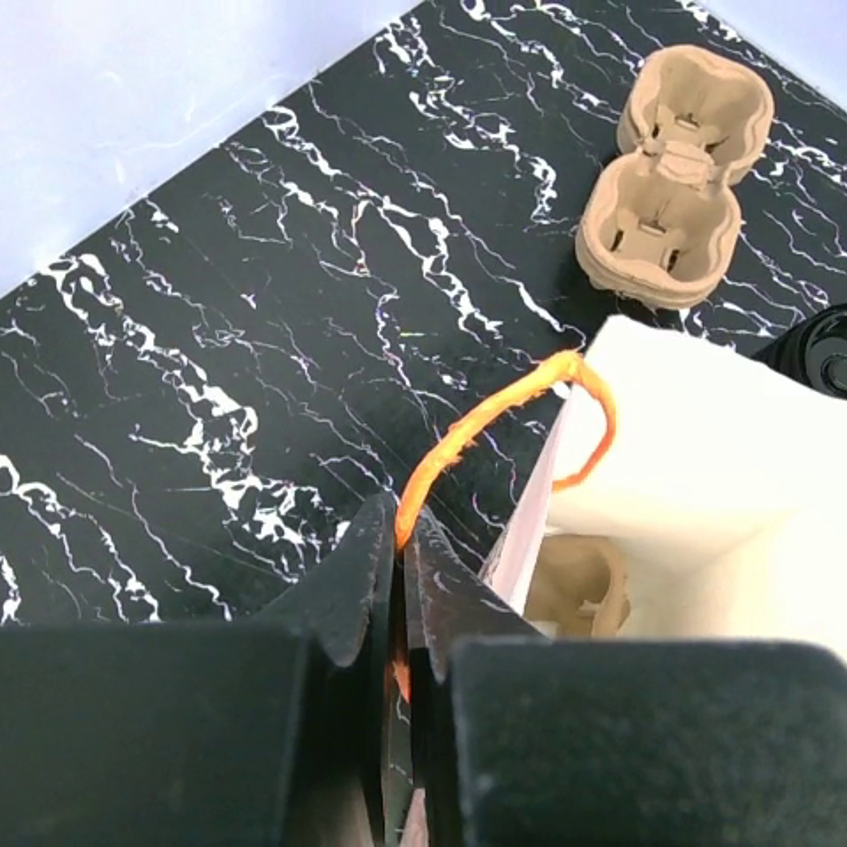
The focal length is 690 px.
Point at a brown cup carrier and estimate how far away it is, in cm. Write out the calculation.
Pixel: (660, 228)
Edge pixels: (620, 157), (736, 200)
Apparent size = √((736 − 620)² + (200 − 157)²) = 124 px
Physical size ≈ 8.8 cm
Distance = focal length × physical size ÷ apparent size = 690 × 8.8 ÷ 124 = 49.0 cm
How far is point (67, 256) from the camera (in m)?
0.536
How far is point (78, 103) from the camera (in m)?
0.453
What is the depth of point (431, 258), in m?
0.546
